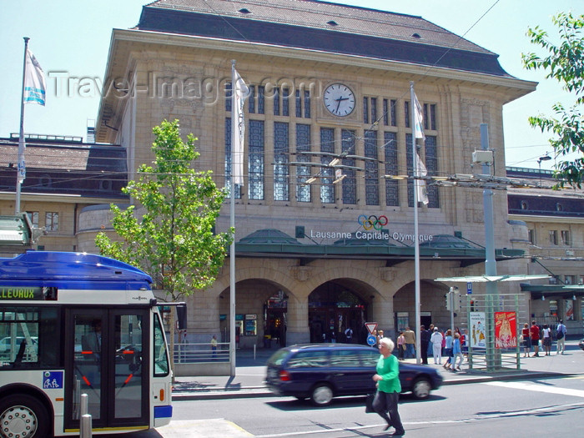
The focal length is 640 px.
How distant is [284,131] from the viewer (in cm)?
3847

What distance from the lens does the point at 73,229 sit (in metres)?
36.7

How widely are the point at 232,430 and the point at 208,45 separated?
27.7m

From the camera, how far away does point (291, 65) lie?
38.6m

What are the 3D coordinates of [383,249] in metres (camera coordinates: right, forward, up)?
(5.11, 35.81, -1.68)

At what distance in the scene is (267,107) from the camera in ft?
125

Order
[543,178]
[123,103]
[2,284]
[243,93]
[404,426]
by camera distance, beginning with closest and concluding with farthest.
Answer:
1. [2,284]
2. [404,426]
3. [243,93]
4. [123,103]
5. [543,178]

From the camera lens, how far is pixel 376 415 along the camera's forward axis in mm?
14102

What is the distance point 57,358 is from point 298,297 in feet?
85.6

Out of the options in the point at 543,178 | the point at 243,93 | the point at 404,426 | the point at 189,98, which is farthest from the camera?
the point at 543,178

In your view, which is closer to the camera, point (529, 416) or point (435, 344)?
point (529, 416)

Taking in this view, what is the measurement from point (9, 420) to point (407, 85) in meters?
35.1

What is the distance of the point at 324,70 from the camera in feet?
129

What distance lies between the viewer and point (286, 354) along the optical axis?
16266 millimetres

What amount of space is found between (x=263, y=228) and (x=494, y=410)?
23172 mm

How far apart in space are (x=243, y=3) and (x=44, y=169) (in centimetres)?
1642

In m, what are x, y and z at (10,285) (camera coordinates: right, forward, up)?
(-4.71, 10.70, -1.12)

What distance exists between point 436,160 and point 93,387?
33952 millimetres

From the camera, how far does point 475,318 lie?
22.7 metres

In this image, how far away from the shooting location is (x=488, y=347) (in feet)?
73.4

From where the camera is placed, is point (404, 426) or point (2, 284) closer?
point (2, 284)

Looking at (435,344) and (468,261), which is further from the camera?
(468,261)

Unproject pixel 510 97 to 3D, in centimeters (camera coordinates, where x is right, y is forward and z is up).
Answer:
(1516, 4444, 846)
